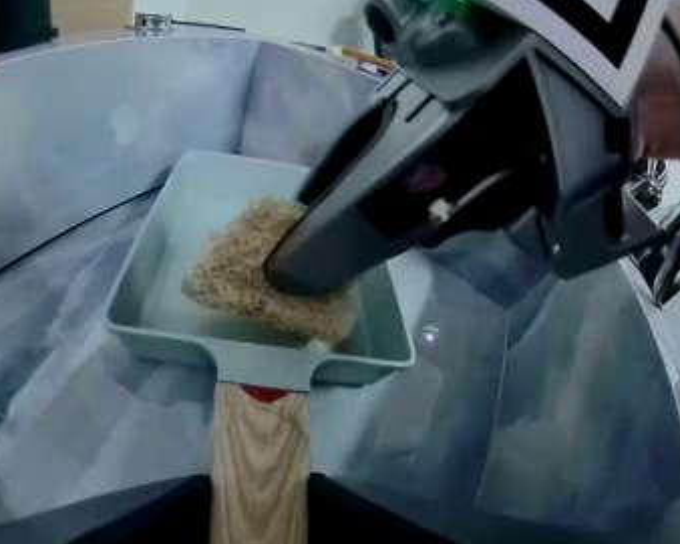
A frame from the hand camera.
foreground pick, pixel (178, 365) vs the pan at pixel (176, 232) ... pixel (178, 365)
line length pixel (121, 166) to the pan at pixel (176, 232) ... 72mm
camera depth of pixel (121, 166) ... 199mm
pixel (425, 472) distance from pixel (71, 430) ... 194mm
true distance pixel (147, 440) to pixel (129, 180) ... 211mm
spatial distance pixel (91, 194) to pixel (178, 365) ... 159mm
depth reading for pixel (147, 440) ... 109mm
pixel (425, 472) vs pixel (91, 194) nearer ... pixel (425, 472)
